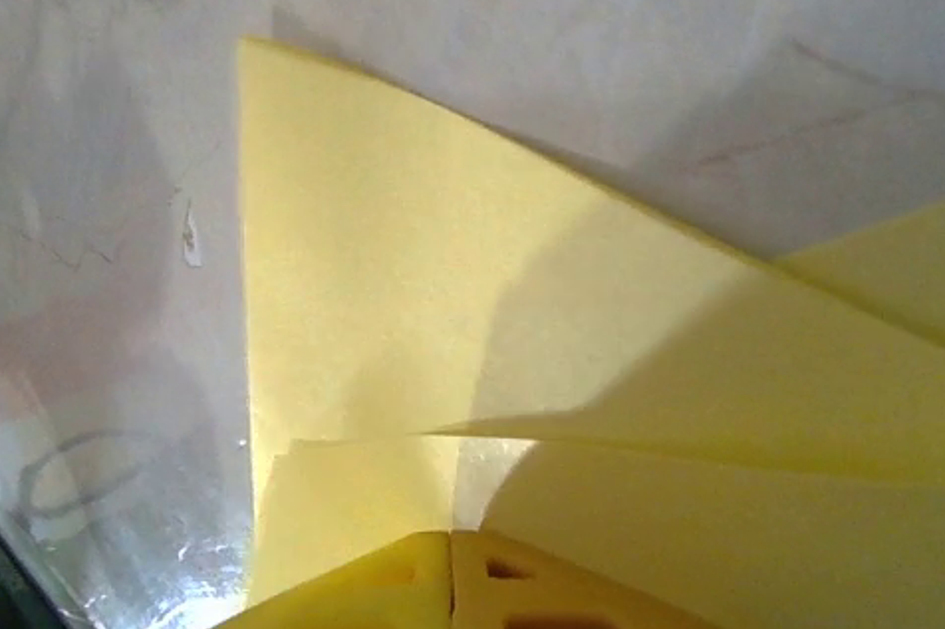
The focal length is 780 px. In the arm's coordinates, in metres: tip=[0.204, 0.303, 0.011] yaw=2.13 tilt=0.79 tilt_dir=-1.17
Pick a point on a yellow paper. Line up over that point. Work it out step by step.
Yellow paper: pixel (441, 280)
Spot straight below the gripper: (464, 567)
Error right in the picture ≈ -0.001 m
Error up in the picture ≈ 0.038 m
Picture right, in the arm's axes = (cos(yaw), sin(yaw)) = (cos(2.13), sin(2.13)) = (-0.531, 0.848)
Picture up, in the arm's axes = (-sin(yaw), cos(yaw)) = (-0.848, -0.531)
Move = error right × picture right + error up × picture up = -0.001 × (-0.531, 0.848) + 0.038 × (-0.848, -0.531) = (-0.032, -0.021) m
Goal = tip + move = (0.204, 0.303) + (-0.032, -0.021) = (0.172, 0.282) m
Length of the move = √((-0.032)² + (-0.021)²) = 0.038 m
Lined up to begin with (within 0.02 m)? 0.038 ≥ 0.02, so no
